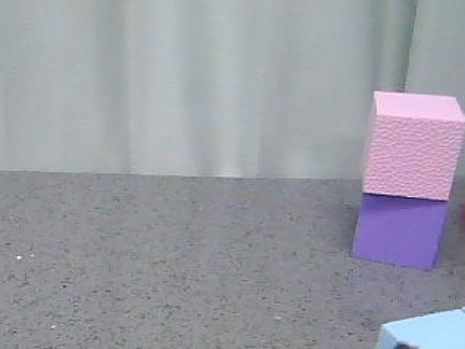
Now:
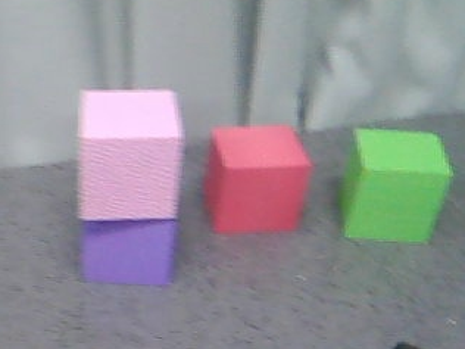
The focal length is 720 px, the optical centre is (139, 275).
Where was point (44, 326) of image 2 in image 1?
[319, 279]
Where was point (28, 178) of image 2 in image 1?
[299, 186]
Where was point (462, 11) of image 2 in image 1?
out of view
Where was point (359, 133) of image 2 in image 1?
out of view
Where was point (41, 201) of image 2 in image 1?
[312, 201]
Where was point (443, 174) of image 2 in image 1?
out of view
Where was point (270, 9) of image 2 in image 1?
out of view
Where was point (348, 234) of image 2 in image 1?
out of view
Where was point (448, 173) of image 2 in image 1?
out of view
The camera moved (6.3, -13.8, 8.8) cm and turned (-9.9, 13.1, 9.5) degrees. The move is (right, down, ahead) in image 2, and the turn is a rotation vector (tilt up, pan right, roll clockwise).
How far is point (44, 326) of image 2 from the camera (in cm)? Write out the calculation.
In image 1: (319, 279)
Lens distortion: small
Corrected for the turn = (319, 279) rotated by (9.9, -13.1, -9.5) degrees = (141, 139)
Shift in y = 139 − 326 = -187 px
Pixels from centre = 139 − 275 = -136 px
Depth = (focal length × move down − pixels from centre × move ahead) ÷ shift = (720 × (-13.8) − (-136) × 8.8) ÷ (-187) = (-9936 − (-1196.8)) ÷ (-187) = -8739.2 ÷ (-187) = 46.7 cm
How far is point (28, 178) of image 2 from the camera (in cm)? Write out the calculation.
In image 1: (299, 186)
Lens distortion: small
Corrected for the turn = (299, 186) rotated by (9.9, -13.1, -9.5) degrees = (108, 47)
Shift in y = 47 − 178 = -131 px
Pixels from centre = 47 − 275 = -228 px
Depth = (focal length × move down − pixels from centre × move ahead) ÷ shift = (720 × (-13.8) − (-228) × 8.8) ÷ (-131) = (-9936 − (-2006.4)) ÷ (-131) = -7929.6 ÷ (-131) = 60.5 cm
